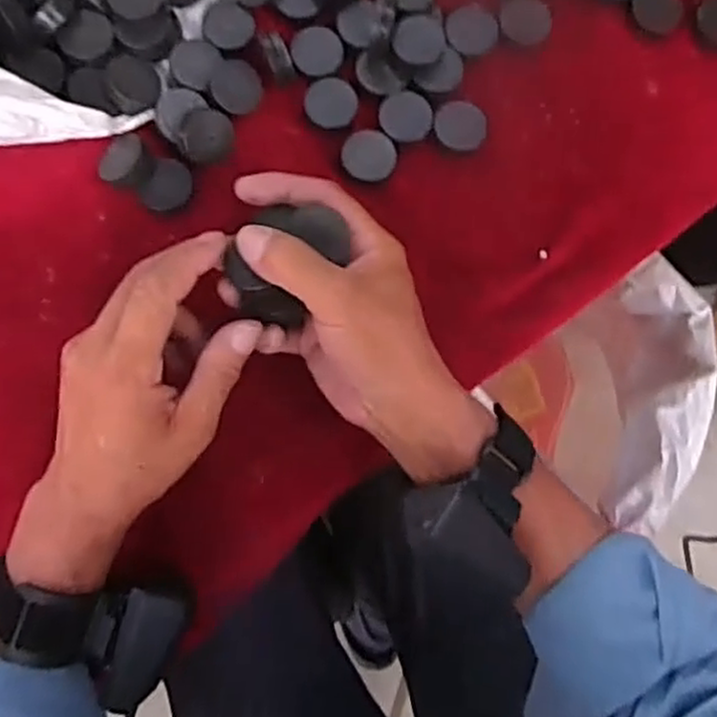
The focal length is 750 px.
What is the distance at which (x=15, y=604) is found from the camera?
1.188 ft

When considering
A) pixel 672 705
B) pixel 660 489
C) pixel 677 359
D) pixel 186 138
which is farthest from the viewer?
pixel 677 359

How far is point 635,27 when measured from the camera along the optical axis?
476 mm

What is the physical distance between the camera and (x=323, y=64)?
1.510 feet

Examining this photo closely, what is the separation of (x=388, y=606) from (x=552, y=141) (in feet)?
1.35

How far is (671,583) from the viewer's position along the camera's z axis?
0.38 m

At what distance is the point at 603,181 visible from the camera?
46.7cm

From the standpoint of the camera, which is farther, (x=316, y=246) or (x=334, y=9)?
(x=334, y=9)

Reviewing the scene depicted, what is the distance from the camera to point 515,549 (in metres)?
0.36

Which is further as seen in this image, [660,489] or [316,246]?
[660,489]

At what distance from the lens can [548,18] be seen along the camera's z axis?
0.47 meters

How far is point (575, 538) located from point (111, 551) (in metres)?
0.23

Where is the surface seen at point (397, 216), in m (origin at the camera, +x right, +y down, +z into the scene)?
(0.023, -0.085, 0.445)

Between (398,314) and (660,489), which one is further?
(660,489)

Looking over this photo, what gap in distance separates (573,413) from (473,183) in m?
0.61

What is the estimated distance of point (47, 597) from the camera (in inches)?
14.27

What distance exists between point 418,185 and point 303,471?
7.30 inches

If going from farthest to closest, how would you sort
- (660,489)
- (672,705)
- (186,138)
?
(660,489) → (186,138) → (672,705)

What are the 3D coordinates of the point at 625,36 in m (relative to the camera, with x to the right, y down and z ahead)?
(0.171, -0.206, 0.473)

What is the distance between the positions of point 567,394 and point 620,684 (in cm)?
66.1

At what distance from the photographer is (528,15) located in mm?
466

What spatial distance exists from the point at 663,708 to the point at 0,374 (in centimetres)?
39.3

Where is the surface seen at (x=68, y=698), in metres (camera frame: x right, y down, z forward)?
(-0.141, 0.165, 0.370)
